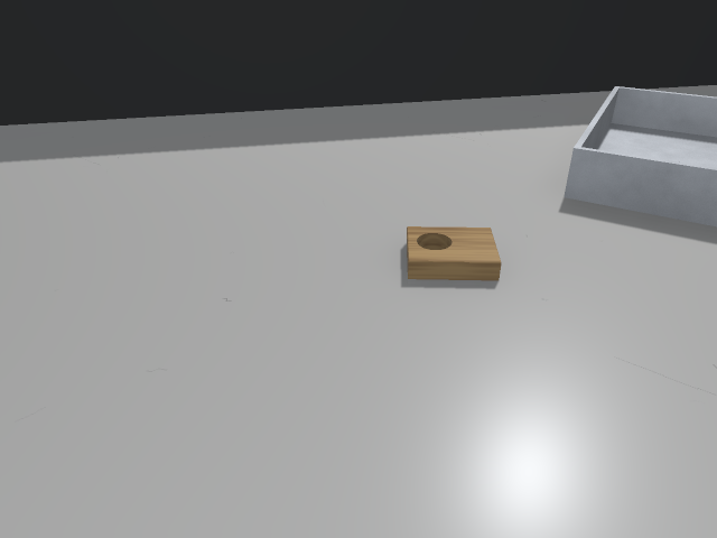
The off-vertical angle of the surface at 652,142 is 90 deg.
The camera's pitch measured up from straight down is 58 deg.
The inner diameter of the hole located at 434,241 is 0.024 metres.
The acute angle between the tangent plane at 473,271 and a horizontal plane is 90 deg.
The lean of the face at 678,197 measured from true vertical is 0 deg.
